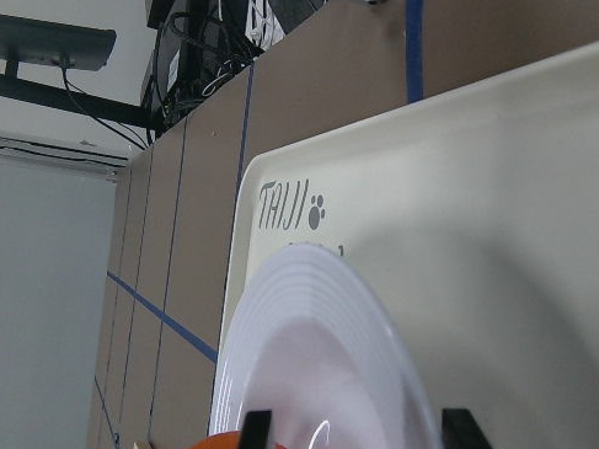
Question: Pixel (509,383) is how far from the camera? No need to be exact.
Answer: 0.17 m or so.

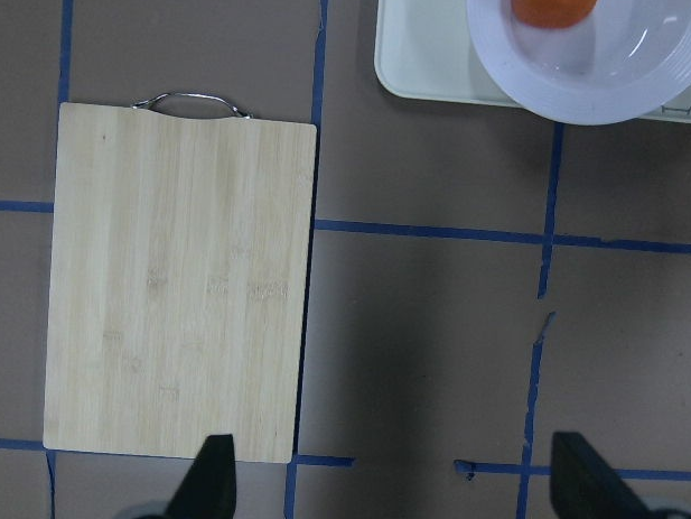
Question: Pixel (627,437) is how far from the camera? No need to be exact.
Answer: 0.54 m or so.

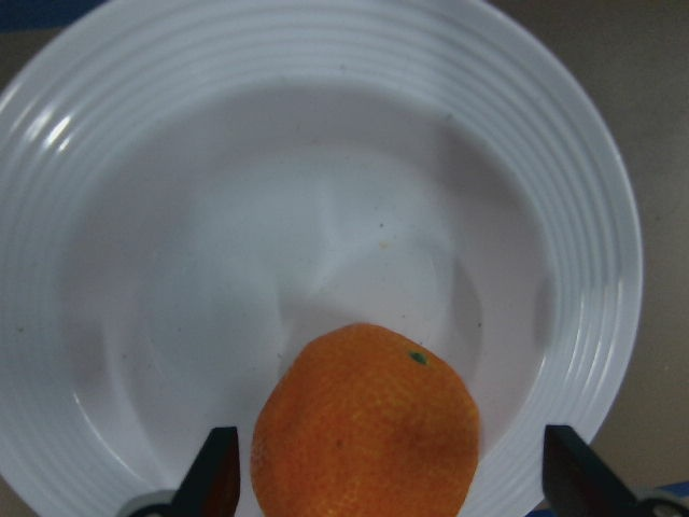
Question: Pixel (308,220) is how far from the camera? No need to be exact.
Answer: 0.18 m or so.

